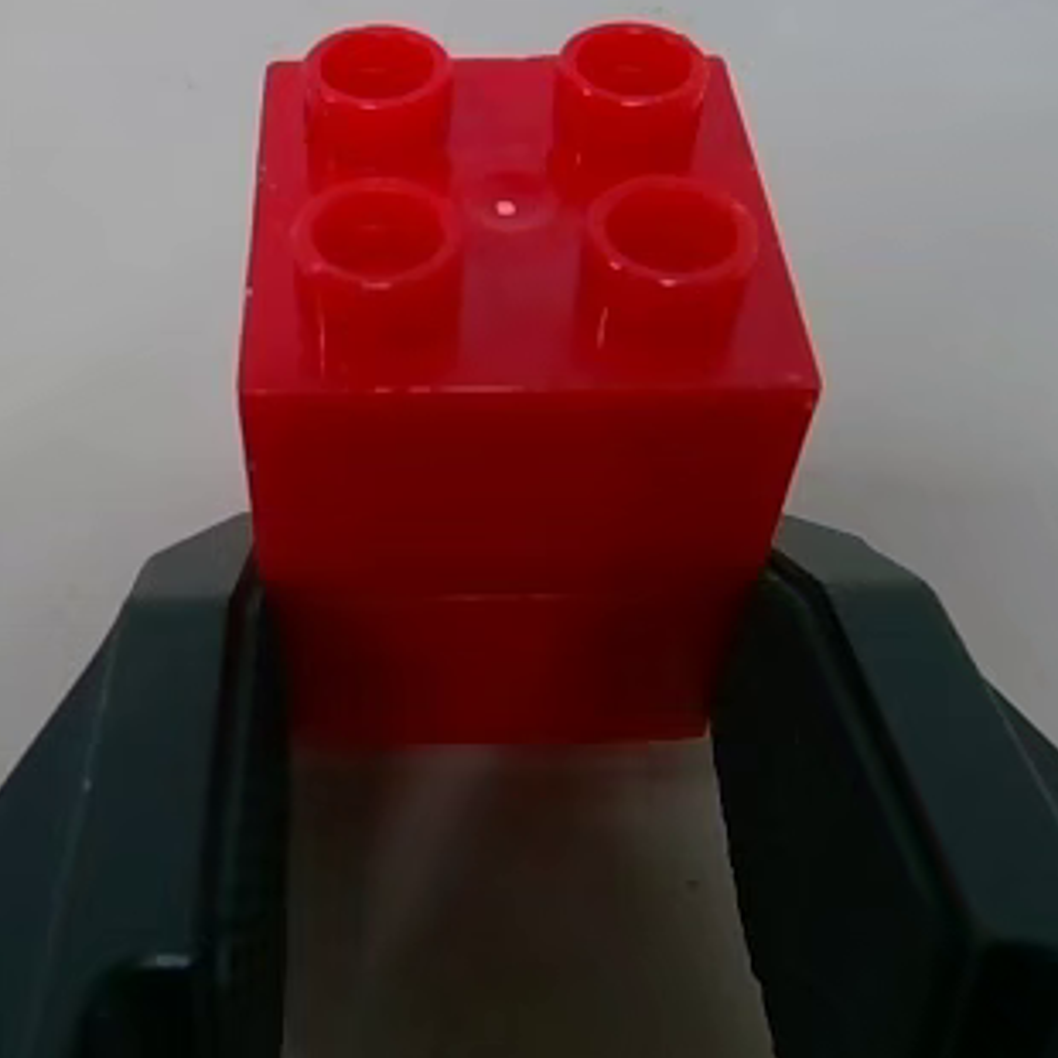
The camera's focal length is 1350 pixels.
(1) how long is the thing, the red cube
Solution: It's about 4.7 centimeters long.
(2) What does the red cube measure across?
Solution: Probably around 3.1 centimeters.
